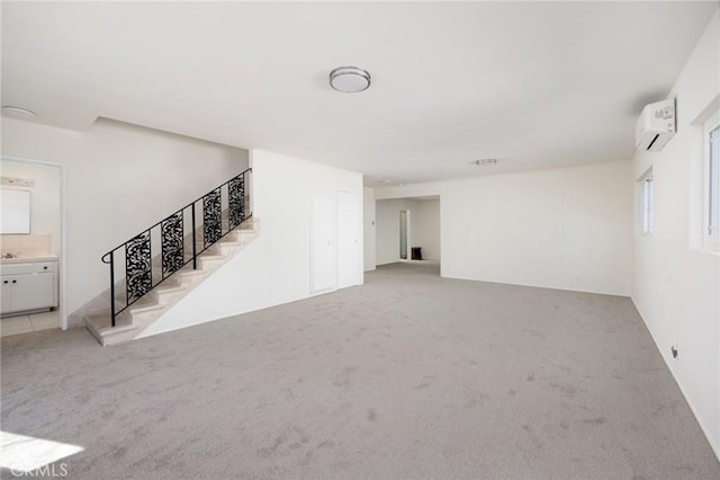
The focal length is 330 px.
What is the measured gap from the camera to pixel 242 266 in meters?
5.02

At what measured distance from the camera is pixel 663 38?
216cm

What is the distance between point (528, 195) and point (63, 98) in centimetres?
767

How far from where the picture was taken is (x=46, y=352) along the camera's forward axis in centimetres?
346

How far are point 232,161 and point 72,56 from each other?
3.86m

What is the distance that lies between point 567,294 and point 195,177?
23.5ft

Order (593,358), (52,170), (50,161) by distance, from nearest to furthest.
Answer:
(593,358) < (50,161) < (52,170)

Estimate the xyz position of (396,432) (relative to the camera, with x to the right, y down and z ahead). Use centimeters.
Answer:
(23, 120, 206)

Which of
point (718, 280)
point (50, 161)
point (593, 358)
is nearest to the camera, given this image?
point (718, 280)

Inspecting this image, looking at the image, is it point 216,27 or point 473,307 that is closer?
point 216,27

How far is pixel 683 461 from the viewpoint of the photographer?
1.78m

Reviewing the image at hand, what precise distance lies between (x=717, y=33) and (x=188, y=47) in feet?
10.7

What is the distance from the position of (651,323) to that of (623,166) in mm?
3470

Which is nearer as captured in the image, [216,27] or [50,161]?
[216,27]

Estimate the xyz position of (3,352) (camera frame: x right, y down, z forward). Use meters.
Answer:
(-3.75, 1.18, 3.46)

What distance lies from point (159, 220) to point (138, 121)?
1972 millimetres

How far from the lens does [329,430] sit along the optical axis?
2070 millimetres

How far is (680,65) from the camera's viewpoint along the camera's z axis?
8.24 feet

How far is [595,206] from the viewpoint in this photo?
6.32 m

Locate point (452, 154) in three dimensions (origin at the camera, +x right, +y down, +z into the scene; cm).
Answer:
(155, -142, 550)

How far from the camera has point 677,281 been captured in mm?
2650

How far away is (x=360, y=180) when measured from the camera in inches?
291

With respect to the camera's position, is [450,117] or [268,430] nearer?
[268,430]
